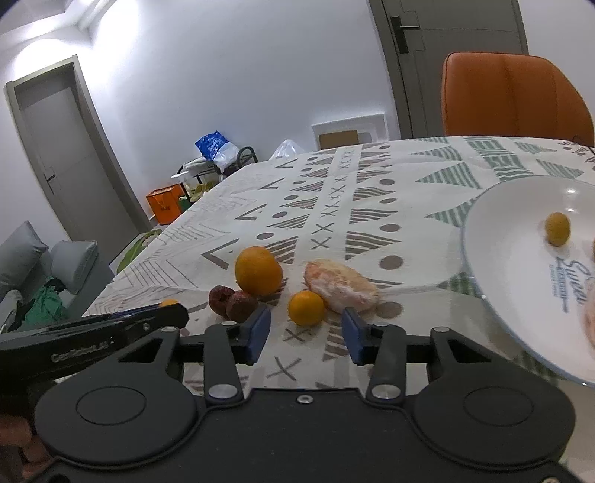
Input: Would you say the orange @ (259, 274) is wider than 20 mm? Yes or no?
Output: yes
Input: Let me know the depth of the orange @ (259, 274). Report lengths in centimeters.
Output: 20.6
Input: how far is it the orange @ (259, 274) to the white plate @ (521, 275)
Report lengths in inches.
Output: 7.7
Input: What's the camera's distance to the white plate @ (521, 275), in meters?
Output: 0.151
